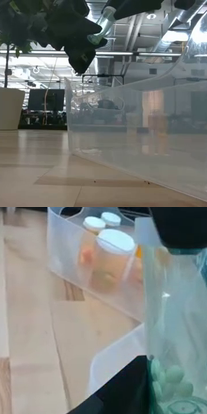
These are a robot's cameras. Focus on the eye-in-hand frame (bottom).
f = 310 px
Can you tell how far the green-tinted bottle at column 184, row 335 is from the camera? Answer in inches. roughly 3.2 inches
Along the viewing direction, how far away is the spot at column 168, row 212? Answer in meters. roughly 0.068 meters
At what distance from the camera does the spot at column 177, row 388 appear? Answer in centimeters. roughly 8.4 centimeters
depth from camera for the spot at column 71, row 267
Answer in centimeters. roughly 37.6 centimeters
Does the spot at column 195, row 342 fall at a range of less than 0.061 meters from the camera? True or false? false
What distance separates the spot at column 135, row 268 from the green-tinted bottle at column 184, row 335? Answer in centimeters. roughly 28.6 centimeters
